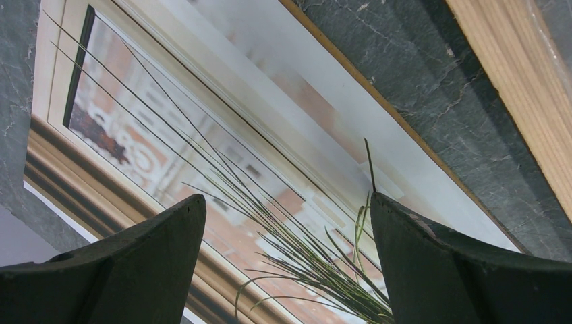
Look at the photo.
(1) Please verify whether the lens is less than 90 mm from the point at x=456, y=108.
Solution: No
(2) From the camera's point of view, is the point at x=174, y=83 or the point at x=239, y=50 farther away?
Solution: The point at x=174, y=83
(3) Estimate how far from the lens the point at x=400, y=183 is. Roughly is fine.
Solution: 142 mm
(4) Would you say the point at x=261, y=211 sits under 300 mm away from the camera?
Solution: Yes
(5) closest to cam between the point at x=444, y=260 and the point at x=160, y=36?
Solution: The point at x=444, y=260
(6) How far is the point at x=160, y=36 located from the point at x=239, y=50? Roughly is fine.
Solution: 44 mm
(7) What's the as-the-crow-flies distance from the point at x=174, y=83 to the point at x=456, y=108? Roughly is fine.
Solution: 136 mm
